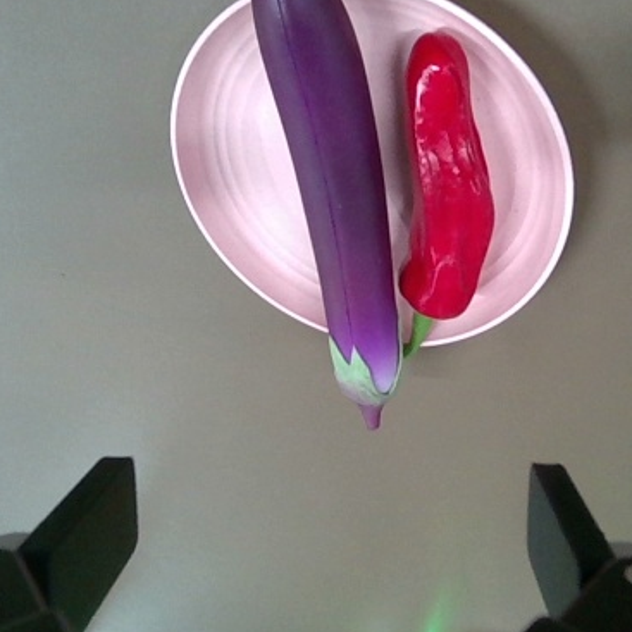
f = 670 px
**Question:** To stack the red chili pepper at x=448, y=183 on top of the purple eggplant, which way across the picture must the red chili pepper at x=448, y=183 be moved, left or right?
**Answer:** Left.

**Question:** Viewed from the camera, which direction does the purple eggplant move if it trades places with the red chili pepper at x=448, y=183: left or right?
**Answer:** Right.

